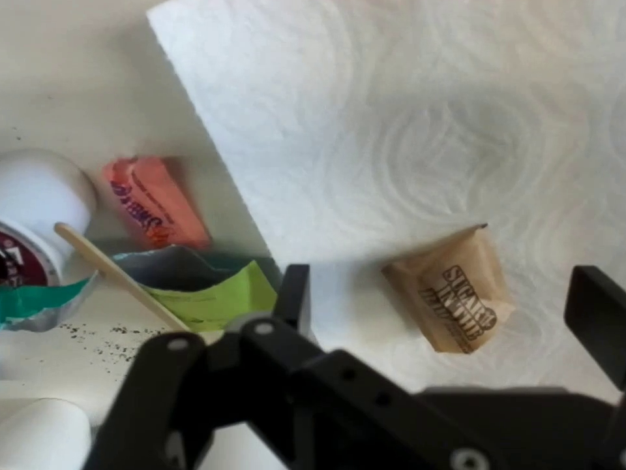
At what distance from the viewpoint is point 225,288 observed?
19.0cm

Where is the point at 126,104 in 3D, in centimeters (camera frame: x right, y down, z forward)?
(-6.6, -4.6, 17.5)

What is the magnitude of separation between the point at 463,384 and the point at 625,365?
139 mm

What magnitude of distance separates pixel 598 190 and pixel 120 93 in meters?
0.18

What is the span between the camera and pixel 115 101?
0.17 metres

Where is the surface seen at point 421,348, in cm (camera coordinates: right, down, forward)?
(5.4, 5.7, 23.5)

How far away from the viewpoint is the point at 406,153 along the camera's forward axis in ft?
0.56

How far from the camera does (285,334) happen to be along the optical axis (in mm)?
114

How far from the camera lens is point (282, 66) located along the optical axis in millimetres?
153

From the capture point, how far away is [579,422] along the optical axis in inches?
3.31

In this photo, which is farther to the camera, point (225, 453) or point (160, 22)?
point (225, 453)

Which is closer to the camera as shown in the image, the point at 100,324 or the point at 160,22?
the point at 160,22

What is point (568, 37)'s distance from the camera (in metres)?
0.14

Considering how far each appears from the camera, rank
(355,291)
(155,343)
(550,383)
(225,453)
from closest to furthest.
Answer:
(155,343) < (355,291) < (550,383) < (225,453)

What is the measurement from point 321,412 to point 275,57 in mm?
109

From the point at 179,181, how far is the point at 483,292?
132 millimetres

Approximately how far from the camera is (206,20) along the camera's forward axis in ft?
0.47
